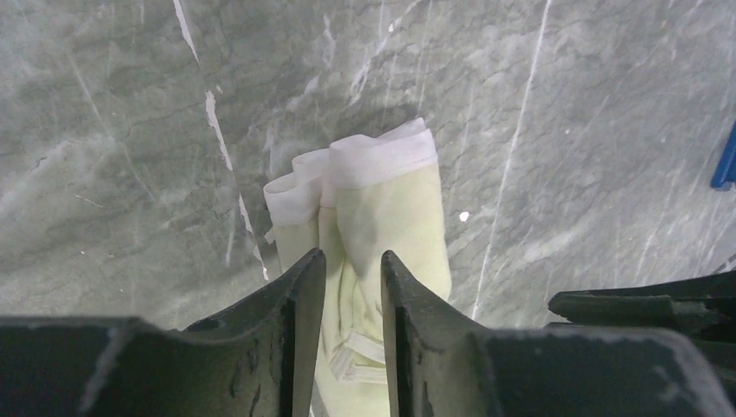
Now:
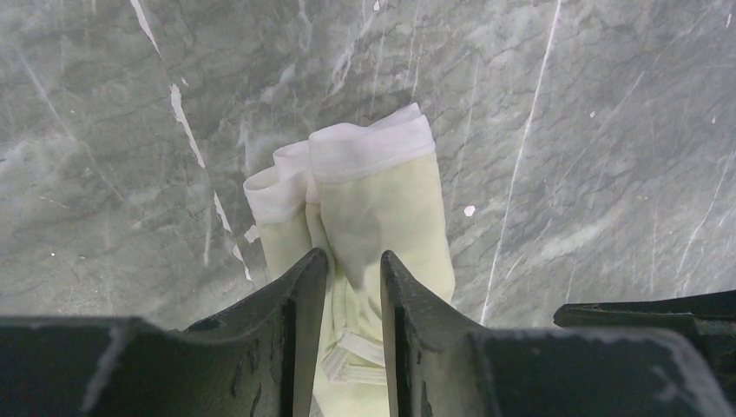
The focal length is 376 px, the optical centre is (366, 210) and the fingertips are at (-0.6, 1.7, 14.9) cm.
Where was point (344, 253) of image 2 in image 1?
[357, 256]
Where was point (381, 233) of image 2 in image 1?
[389, 236]
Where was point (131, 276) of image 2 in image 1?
[156, 275]
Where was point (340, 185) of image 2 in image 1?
[355, 191]
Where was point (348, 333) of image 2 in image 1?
[354, 333]
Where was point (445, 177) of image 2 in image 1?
[444, 185]
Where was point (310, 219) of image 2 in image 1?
[322, 222]
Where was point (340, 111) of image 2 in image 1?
[356, 121]
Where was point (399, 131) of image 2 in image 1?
[407, 143]
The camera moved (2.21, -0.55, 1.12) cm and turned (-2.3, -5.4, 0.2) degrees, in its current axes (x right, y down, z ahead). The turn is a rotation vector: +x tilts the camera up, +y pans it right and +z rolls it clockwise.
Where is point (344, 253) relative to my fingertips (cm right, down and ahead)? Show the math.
Match in image 1: (357, 256)
Lens distortion: small
With the camera's turn undone = (357, 256) rotated by (2.3, 5.4, -0.2) degrees = (393, 241)
Shift in x = 393 - 344 = 49 px
Pixels from centre = 393 - 366 = 27 px
Depth = (focal length × move right - pixels from centre × move ahead) / shift = (376 × 2.21 - 27 × 1.12) / 49 = (830.96 - 30.24) / 49 = 800.72 / 49 = 16.3 cm
Right of the camera = (x - centre x) × depth / focal length = (344 - 366) × 16.3 / 376 = -1.0 cm
Down from the camera = (y - centre y) × depth / focal length = (253 - 210) × 16.3 / 376 = 1.9 cm
Offset = (right, down, depth) - fingertips = (-1.0, 1.9, 16.3) - (-0.6, 1.7, 14.9) = (-0.4, 0.2, 1.4) cm
Would closing now pinch that exact spot? maybe
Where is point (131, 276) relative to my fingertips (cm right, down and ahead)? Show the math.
Match in image 1: (156, 275)
Lens distortion: small
With the camera's turn undone = (156, 275) rotated by (2.3, 5.4, -0.2) degrees = (202, 258)
Shift in x = 202 - 131 = 71 px
Pixels from centre = 202 - 366 = -164 px
Depth = (focal length × move right - pixels from centre × move ahead) / shift = (376 × 2.21 - (-164) × 1.12) / 71 = (830.96 - (-183.68)) / 71 = 1014.64 / 71 = 14.3 cm
Right of the camera = (x - centre x) × depth / focal length = (131 - 366) × 14.3 / 376 = -8.9 cm
Down from the camera = (y - centre y) × depth / focal length = (276 - 210) × 14.3 / 376 = 2.5 cm
Offset = (right, down, depth) - fingertips = (-8.9, 2.5, 14.3) - (-0.6, 1.7, 14.9) = (-8.3, 0.8, -0.6) cm
Would closing now pinch that exact spot? no
